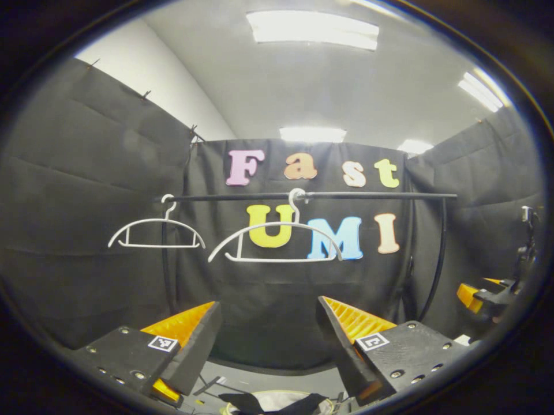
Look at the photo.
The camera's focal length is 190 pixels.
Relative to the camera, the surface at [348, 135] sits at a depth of 280.5 cm.
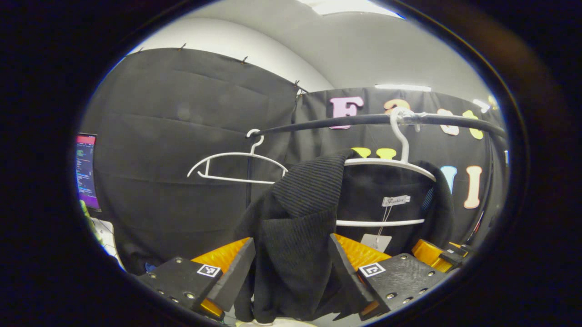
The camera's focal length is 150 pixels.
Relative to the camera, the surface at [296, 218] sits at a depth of 12.8 cm.
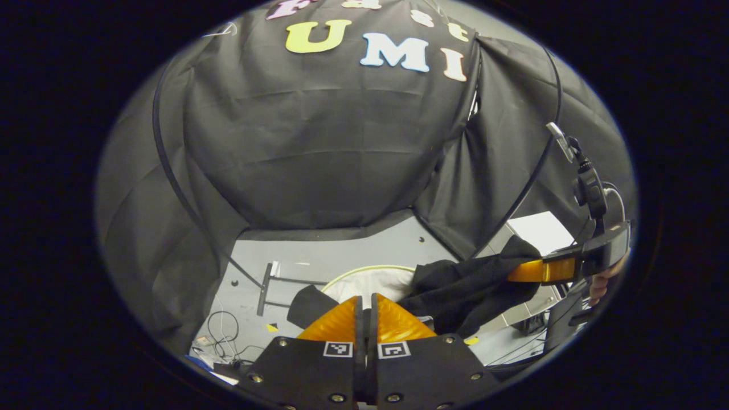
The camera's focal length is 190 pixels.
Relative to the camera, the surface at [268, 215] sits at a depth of 104.2 cm.
